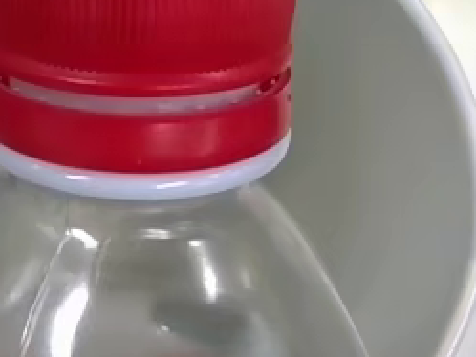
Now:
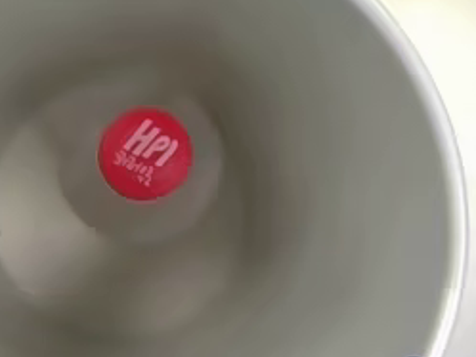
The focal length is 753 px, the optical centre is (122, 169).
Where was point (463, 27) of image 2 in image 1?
out of view
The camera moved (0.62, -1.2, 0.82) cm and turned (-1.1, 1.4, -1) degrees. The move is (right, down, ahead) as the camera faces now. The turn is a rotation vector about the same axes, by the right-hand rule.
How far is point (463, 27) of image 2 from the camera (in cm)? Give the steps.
In image 1: out of view, so can't triangulate
Estimated depth ~ 47.2 cm
